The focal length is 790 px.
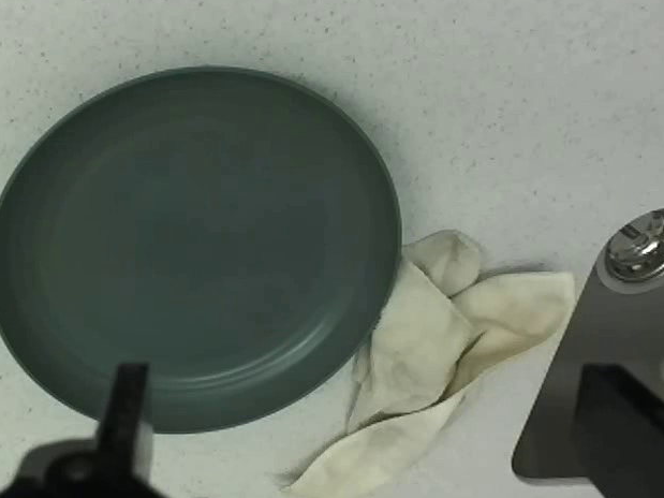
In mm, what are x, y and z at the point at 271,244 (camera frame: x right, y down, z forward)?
(-39, -3, 506)

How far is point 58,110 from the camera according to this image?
1.405 feet

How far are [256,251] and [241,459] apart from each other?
0.19m

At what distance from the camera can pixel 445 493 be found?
68.1 cm

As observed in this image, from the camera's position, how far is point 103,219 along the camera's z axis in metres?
0.46

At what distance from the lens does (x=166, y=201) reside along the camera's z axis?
47.0cm

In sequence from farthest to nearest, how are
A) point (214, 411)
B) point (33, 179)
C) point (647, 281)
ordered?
point (647, 281), point (214, 411), point (33, 179)

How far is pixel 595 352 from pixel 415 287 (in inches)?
16.30

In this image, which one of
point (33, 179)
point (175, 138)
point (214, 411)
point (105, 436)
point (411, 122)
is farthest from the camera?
point (214, 411)

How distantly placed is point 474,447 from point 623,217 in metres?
0.22

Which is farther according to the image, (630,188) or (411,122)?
(630,188)

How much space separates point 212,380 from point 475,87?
0.836 feet

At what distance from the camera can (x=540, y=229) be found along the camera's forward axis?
57.0cm

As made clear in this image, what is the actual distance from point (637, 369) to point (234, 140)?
605mm

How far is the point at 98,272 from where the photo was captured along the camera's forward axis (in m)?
0.48

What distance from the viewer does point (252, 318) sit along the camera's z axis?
52.8 cm

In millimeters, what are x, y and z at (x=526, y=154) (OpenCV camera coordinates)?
(122, -60, 537)

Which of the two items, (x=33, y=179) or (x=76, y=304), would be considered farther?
(x=76, y=304)

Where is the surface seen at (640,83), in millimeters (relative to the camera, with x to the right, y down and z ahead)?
(189, -103, 536)

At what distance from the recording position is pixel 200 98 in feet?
1.45

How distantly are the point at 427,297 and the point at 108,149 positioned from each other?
22.1cm

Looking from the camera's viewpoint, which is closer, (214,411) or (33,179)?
(33,179)

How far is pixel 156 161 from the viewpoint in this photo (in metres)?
0.46
